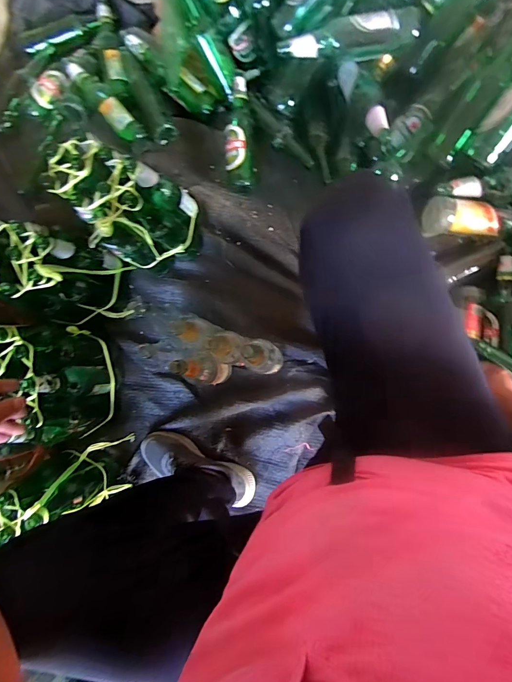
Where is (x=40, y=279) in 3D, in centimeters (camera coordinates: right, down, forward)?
(-42.4, -11.9, 72.4)

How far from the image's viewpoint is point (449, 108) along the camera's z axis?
2.367 ft

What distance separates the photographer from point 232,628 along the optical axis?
0.272 meters

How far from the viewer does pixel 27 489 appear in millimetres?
734

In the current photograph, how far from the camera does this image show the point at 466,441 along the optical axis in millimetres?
421

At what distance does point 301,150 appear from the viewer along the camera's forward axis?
84.2 cm

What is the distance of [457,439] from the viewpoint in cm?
42.5

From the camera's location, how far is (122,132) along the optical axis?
91.0 centimetres

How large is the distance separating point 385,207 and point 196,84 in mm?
730

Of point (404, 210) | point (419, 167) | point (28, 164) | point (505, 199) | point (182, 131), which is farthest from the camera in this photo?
point (28, 164)

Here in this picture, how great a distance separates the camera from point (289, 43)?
747 mm

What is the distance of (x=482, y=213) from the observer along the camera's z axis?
2.349 ft

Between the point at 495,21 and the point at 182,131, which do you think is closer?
the point at 495,21

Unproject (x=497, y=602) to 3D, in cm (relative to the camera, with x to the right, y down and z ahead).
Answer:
(11.4, 12.4, 16.5)

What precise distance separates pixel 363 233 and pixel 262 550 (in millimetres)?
352

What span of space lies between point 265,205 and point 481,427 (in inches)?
27.51

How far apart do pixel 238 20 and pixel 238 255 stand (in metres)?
0.494

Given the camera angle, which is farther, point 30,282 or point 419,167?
point 419,167

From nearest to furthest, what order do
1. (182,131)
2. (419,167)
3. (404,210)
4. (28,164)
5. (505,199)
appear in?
(404,210)
(505,199)
(419,167)
(182,131)
(28,164)

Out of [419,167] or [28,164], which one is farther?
[28,164]

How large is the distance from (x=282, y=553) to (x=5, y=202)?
3.942 ft

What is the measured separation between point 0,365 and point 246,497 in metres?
0.571

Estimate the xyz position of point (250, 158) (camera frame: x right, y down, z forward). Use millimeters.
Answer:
(-13, -426, 867)
